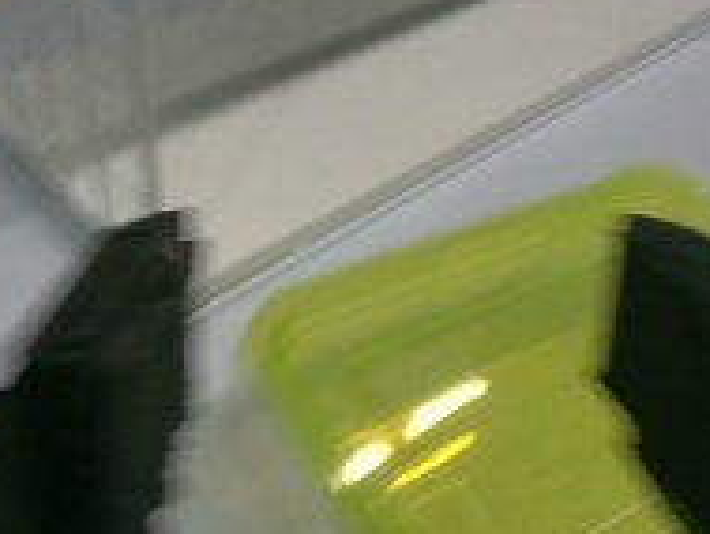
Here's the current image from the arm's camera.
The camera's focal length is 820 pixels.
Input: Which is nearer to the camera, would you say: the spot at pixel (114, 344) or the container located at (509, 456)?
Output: the spot at pixel (114, 344)
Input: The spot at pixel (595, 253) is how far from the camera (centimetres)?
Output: 29.5 centimetres
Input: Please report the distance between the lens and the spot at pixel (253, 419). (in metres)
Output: 0.229 metres
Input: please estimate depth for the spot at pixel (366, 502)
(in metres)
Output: 0.211 metres
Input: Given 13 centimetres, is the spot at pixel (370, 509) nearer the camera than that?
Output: nope
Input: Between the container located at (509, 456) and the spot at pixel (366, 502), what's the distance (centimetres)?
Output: 4.4 centimetres
